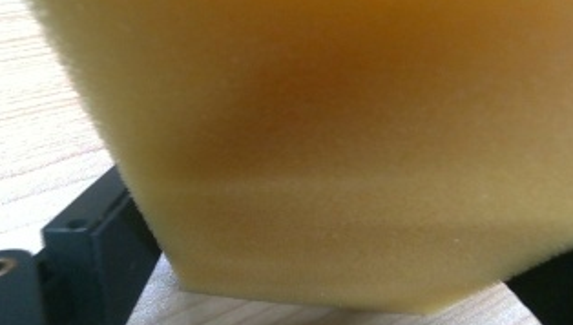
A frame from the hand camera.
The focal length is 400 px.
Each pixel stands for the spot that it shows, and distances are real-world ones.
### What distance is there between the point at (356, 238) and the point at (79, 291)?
about 4.7 cm

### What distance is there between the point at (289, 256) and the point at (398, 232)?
about 2.0 cm

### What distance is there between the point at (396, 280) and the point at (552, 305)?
about 2.8 cm

